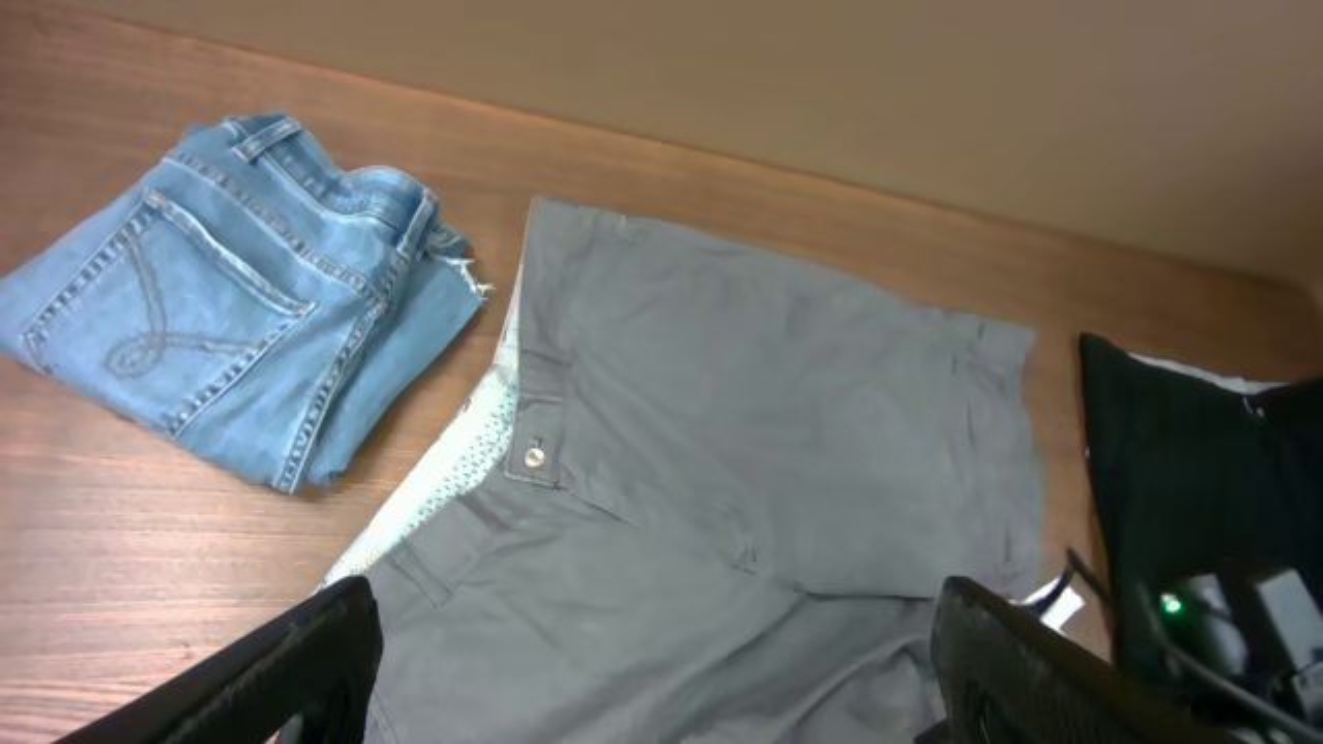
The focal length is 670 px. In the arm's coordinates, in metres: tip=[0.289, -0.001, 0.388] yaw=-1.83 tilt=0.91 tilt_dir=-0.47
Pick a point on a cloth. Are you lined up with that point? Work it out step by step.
Cloth: pixel (240, 308)
Going straight down, the gripper lands at: (498, 662)
Gap right in the image ≈ -0.190 m
Gap up in the image ≈ 0.207 m
Image right, in the arm's axes = (cos(yaw), sin(yaw)) = (cos(-1.83), sin(-1.83)) = (-0.256, -0.967)
Image up, in the arm's axes = (-sin(yaw), cos(yaw)) = (0.967, -0.256)
Move = gap right × image right + gap up × image up = -0.190 × (-0.256, -0.967) + 0.207 × (0.967, -0.256) = (0.249, 0.131) m
Goal = tip + move = (0.289, -0.001) + (0.249, 0.131) = (0.538, 0.130) m
Length of the move = √(0.249² + 0.131²) = 0.281 m
Lined up (within 0.02 m)? 0.281 ≥ 0.02, so no
